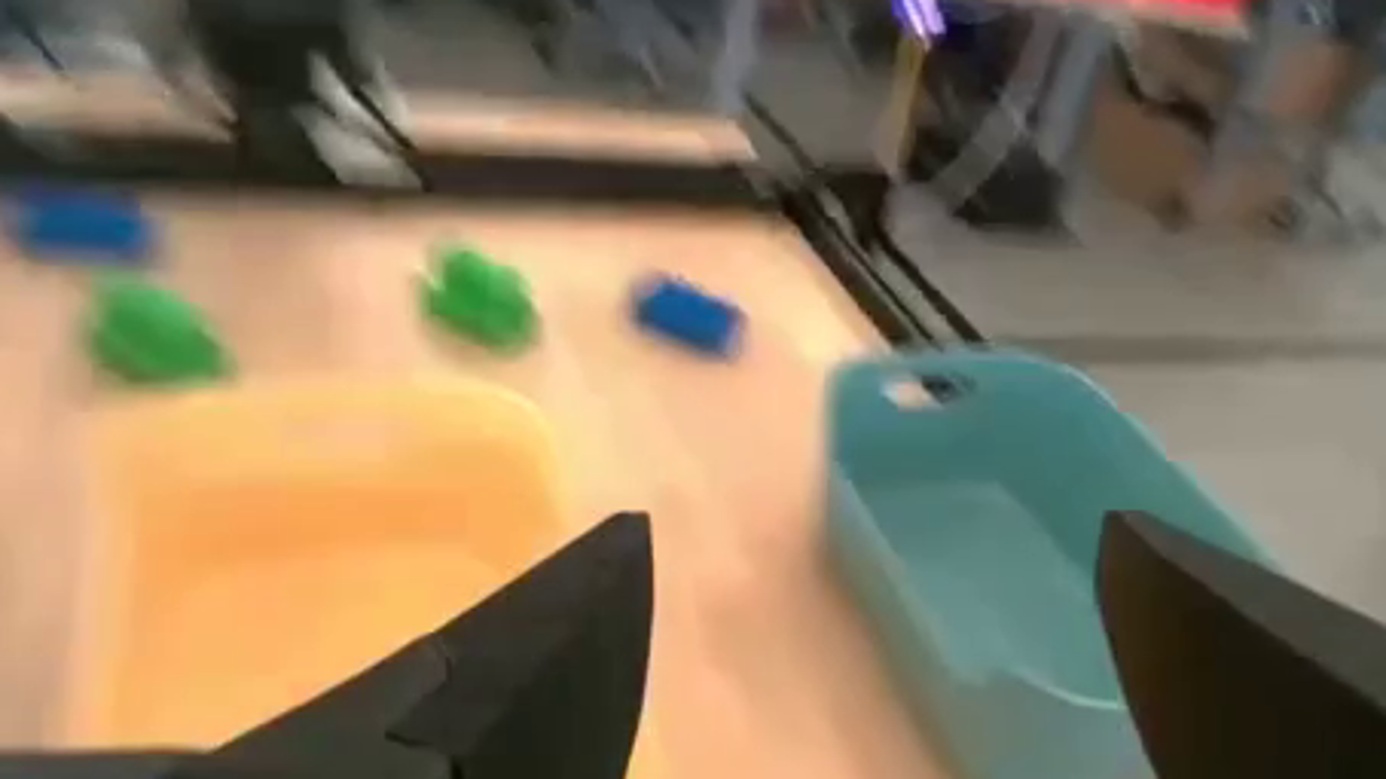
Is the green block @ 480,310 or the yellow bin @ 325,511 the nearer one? yellow bin
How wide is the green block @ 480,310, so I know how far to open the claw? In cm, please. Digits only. 6.2
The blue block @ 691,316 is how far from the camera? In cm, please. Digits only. 57.1
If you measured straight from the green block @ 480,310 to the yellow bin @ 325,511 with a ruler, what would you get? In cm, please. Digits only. 17.9
